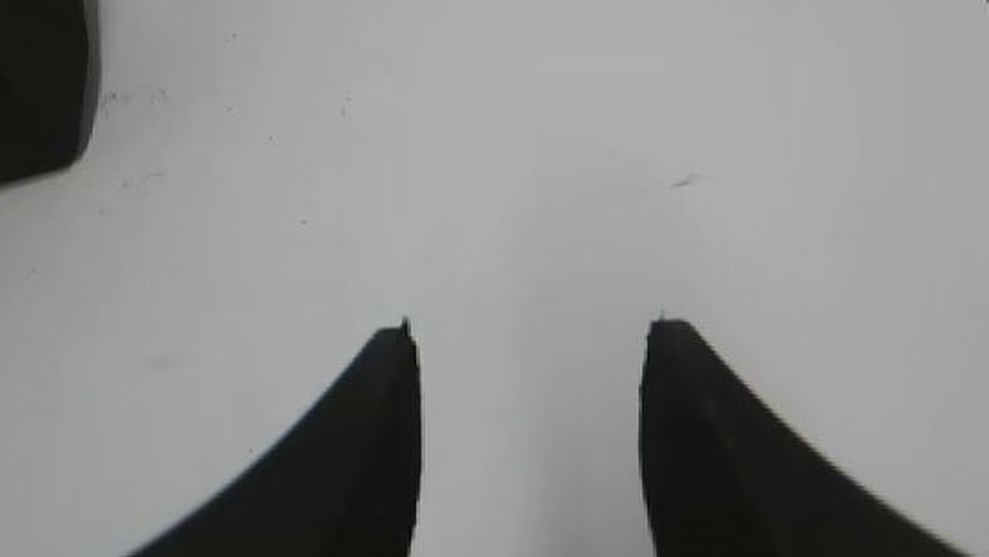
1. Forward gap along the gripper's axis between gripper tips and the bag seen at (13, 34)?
The bag seen at (13, 34) lies ahead of the gripper tips, along the gripper axis, by 28.5cm.
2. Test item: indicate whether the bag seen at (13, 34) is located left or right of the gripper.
For alignment with the bag seen at (13, 34), the direction of travel is left.
